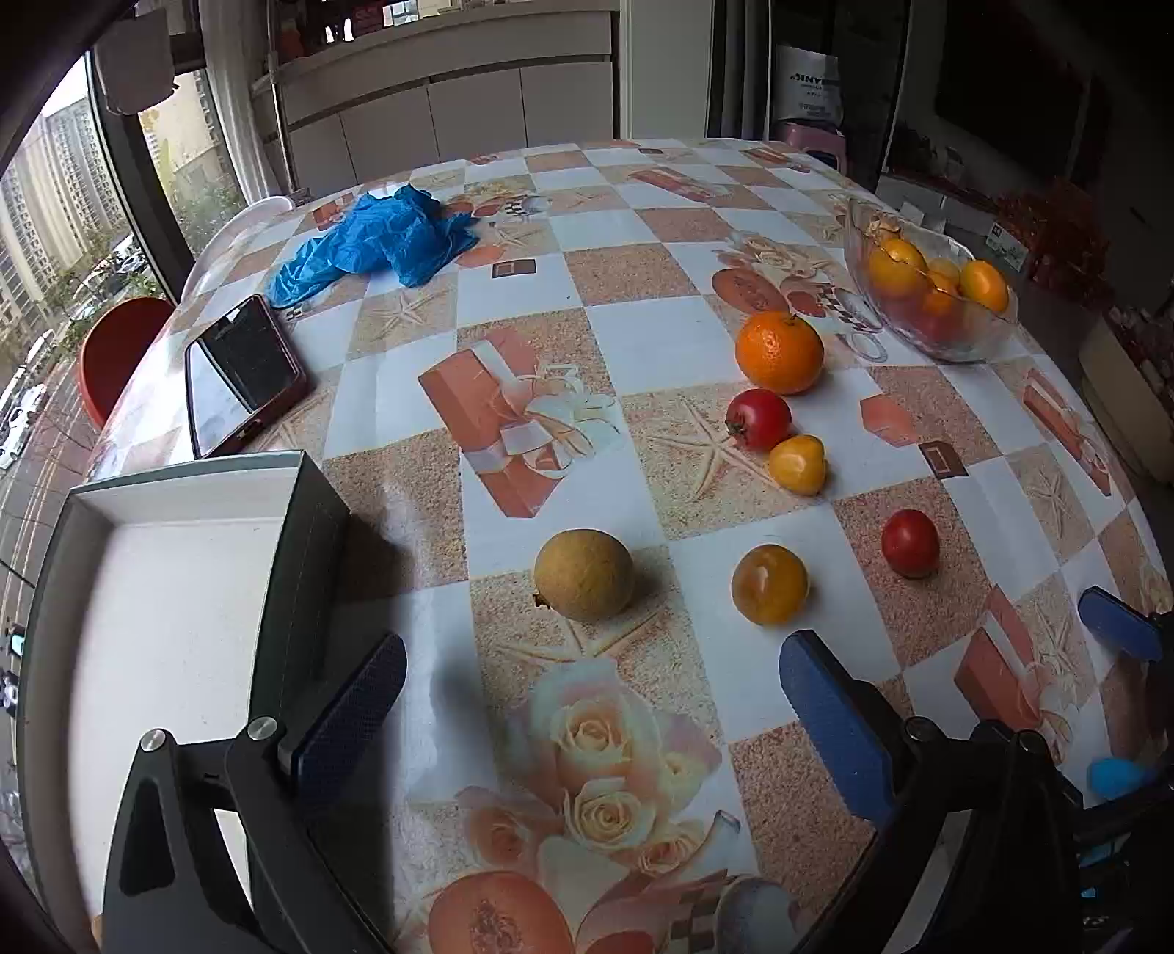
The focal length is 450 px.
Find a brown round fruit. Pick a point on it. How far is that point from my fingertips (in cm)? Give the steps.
Where the fingertips would meet: pixel (591, 620), depth ≈ 13.1 cm
Brown round fruit: pixel (582, 585), depth ≈ 11.4 cm
Forward = object depth − fingertip depth = 11.4 − 13.1 = -1.7 cm
Right of the fingertips ≈ -0.2 cm
Down from the fingertips ≈ -1.4 cm
Distance = √(forward² + right² + down²) = √((-1.7)² + (-0.2)² + (-1.4)²) = 2.2 cm
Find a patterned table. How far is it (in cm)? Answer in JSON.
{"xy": [660, 307], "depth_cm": 21.1}
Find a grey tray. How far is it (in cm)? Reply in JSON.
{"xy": [293, 528], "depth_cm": 11.3}
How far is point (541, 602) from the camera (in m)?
0.134
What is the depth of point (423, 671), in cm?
12.2
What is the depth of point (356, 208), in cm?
26.6
